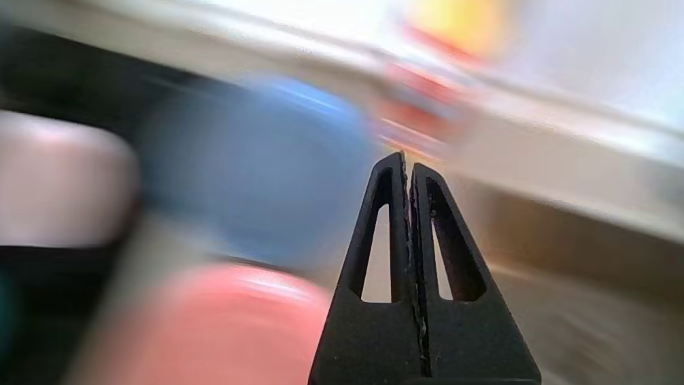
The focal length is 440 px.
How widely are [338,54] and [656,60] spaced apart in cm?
33.3

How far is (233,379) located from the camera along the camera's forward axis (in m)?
0.39

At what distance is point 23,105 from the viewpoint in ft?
1.55

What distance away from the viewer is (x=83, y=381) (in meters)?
0.38

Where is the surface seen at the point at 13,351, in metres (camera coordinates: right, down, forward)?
(-0.274, 0.133, 0.379)

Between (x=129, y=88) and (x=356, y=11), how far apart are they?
26.2cm

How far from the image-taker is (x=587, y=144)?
51.2cm

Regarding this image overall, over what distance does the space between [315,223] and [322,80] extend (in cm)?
17.6

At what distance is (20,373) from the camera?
374mm

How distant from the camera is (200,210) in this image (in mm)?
445

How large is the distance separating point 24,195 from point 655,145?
2.251 ft

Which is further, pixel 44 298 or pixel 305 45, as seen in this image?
pixel 305 45

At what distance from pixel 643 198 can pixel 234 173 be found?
46.0 cm

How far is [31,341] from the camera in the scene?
0.39m

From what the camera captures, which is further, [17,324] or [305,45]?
[305,45]

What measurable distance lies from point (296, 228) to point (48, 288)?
0.23 meters

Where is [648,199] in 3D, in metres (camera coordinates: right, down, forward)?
(0.354, 0.008, 0.489)

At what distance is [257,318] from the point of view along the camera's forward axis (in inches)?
16.01

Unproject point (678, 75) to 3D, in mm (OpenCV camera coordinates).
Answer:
(341, -119, 427)

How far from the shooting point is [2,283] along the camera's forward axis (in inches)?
15.69
